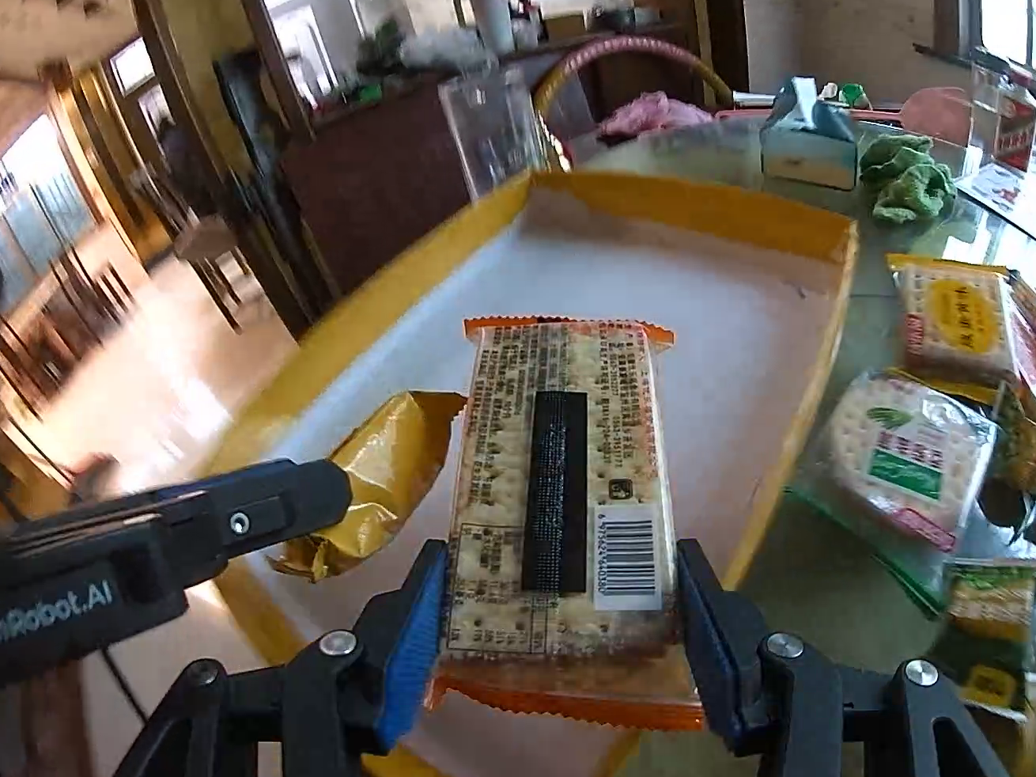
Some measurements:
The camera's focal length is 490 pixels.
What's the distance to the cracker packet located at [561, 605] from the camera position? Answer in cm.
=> 10.0
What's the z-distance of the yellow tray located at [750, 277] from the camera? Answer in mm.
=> 252
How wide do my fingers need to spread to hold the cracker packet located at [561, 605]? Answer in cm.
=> 5.2
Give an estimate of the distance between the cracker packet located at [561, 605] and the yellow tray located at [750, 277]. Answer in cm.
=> 22.4
